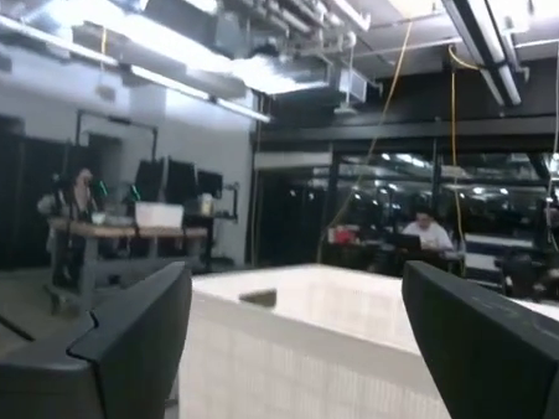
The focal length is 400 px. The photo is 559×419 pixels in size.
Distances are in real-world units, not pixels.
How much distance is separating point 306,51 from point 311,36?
213 mm

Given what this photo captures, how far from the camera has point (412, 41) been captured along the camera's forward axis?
4388mm

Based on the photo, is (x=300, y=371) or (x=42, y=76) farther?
(x=42, y=76)

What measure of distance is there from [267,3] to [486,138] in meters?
2.752

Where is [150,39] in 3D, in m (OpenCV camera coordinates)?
(-1.264, -1.669, 3.873)

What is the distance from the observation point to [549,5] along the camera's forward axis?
3.402m

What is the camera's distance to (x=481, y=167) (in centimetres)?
447.0

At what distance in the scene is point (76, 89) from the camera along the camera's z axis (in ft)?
13.341

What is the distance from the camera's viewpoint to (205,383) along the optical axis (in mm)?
362

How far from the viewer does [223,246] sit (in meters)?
5.014

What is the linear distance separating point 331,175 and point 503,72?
2249 millimetres

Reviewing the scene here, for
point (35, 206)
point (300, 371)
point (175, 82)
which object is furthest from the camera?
point (175, 82)

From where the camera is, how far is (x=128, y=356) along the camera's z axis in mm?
67

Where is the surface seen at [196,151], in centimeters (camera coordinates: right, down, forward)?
(-102.6, -71.0, 492.1)

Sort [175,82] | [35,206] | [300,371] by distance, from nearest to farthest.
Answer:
[300,371] → [35,206] → [175,82]

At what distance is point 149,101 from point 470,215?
3.813 meters

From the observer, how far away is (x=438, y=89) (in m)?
4.808

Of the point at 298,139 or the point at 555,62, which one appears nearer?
the point at 555,62

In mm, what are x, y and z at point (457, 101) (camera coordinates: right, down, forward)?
(2052, -1249, 4667)

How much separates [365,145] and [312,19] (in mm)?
1680

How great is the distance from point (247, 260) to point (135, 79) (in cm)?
256.4

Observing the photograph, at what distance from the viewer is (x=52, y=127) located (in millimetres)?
3909
